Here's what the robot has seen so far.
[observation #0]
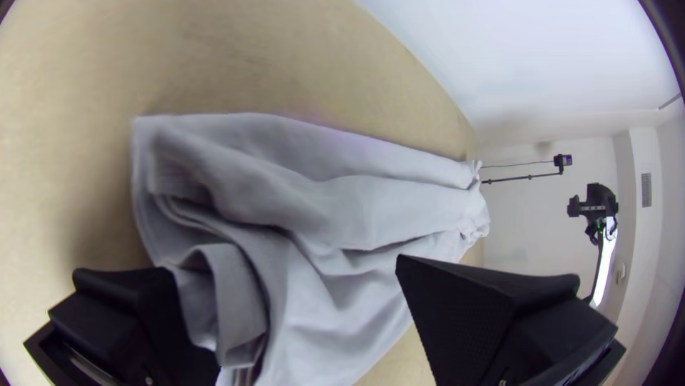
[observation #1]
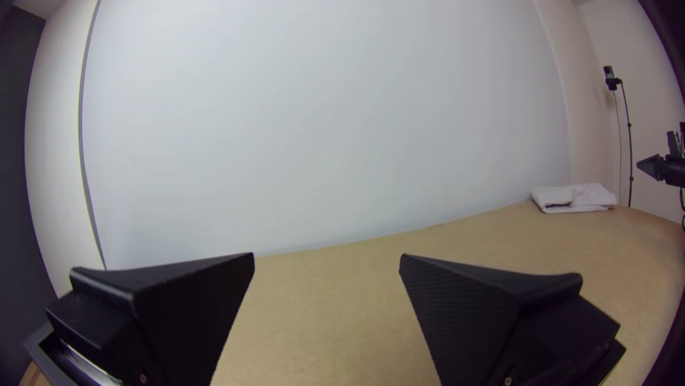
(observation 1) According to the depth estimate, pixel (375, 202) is 590 millimeters from the camera.
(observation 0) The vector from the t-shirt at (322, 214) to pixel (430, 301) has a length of 65 millimeters.
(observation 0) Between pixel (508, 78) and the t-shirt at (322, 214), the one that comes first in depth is the t-shirt at (322, 214).
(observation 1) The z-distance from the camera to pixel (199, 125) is 516 millimeters.
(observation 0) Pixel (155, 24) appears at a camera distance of 72 millimeters.
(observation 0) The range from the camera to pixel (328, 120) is 158 millimeters.
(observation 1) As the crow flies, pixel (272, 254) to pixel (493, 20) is 1038 millimeters.
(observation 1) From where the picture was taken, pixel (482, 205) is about 632 millimeters away.
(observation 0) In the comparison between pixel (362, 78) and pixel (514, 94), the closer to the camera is pixel (362, 78).
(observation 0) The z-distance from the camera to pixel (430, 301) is 75 millimeters.
